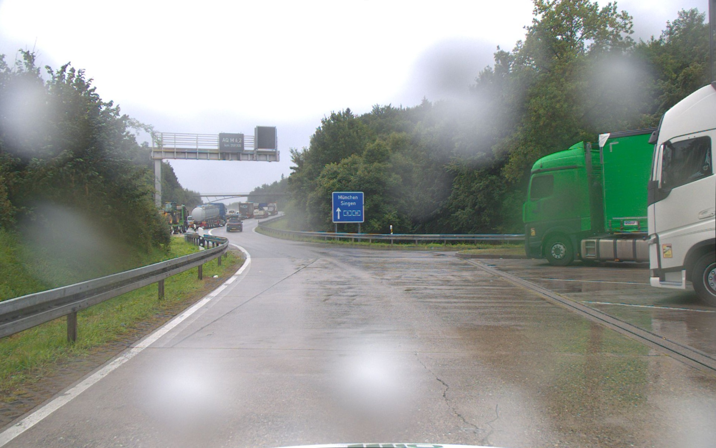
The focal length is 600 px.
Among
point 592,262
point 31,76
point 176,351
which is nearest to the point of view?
point 176,351

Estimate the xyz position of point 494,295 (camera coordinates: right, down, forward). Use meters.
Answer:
(2.69, 1.48, 12.41)

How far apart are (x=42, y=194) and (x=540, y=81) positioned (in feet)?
57.6

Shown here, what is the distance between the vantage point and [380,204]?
51.6 metres

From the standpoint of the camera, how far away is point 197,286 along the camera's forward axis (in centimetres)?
1329

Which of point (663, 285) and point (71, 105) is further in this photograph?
point (71, 105)

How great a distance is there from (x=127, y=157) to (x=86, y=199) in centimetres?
181

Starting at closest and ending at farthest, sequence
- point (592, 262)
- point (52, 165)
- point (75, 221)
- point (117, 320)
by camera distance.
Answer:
point (117, 320)
point (52, 165)
point (75, 221)
point (592, 262)

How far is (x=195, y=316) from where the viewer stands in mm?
9332

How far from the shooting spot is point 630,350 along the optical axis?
23.9 feet

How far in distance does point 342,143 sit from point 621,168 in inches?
1654

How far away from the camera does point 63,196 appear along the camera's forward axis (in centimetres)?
1694

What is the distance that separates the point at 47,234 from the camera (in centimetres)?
1562

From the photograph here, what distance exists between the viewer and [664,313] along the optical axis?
36.6ft

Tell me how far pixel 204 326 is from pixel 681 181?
339 inches

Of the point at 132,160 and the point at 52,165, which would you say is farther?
the point at 132,160

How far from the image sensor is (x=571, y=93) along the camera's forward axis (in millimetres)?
22228

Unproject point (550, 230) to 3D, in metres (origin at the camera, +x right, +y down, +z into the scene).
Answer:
(6.33, 0.33, 20.47)

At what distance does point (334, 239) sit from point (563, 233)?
2534 centimetres

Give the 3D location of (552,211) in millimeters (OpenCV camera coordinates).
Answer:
(6343, -296, 20240)

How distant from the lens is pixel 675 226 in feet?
36.2

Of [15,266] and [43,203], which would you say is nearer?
[15,266]

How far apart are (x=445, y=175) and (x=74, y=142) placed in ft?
153
